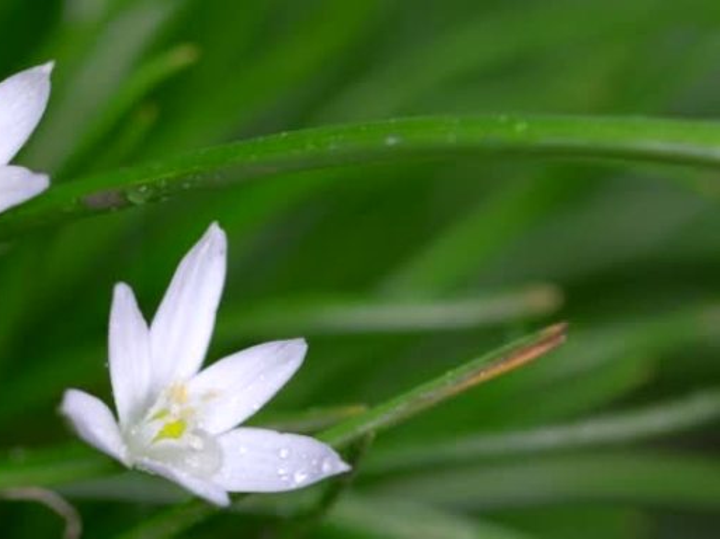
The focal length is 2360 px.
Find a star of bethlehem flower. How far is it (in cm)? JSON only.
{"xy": [195, 397], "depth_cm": 27.6}
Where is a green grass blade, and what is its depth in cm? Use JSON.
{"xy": [389, 313], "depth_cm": 36.2}
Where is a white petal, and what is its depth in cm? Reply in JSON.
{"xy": [188, 312], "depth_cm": 27.2}
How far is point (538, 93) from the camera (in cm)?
42.9
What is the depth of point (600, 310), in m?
0.473
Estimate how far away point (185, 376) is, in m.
0.276
